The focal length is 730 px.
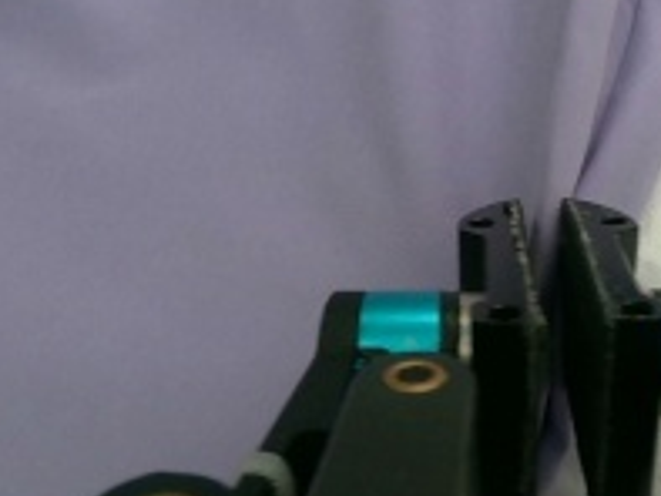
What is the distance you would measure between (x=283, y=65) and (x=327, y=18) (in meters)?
0.012

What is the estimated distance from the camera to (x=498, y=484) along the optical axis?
7.7 cm

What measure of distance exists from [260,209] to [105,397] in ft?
0.123

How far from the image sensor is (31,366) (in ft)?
0.409

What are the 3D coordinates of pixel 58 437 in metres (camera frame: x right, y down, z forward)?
(-0.039, 0.028, 0.116)

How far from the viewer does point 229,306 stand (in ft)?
0.389

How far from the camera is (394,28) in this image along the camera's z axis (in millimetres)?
134

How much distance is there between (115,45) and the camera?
15.7 centimetres

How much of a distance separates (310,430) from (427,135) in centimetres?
6.6

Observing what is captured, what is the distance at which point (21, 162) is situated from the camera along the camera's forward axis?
149 mm

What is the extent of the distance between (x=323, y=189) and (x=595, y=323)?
0.059 meters

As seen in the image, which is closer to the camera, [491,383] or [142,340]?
[491,383]

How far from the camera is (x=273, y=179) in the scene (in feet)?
0.424

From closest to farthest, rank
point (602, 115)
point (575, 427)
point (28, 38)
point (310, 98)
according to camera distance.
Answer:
point (575, 427) → point (602, 115) → point (310, 98) → point (28, 38)

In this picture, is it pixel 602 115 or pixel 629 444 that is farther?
pixel 602 115

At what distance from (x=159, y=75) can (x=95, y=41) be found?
1.8 cm

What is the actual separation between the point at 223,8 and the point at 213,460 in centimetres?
9.0

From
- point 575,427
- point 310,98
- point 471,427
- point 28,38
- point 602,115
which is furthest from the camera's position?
point 28,38

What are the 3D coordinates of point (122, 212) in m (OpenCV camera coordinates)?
(-0.035, -0.006, 0.136)

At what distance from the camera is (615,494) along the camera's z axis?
0.251 feet

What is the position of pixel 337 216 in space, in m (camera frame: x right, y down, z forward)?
(0.002, -0.005, 0.121)

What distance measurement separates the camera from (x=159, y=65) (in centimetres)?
15.1

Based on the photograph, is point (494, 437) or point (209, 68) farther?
point (209, 68)
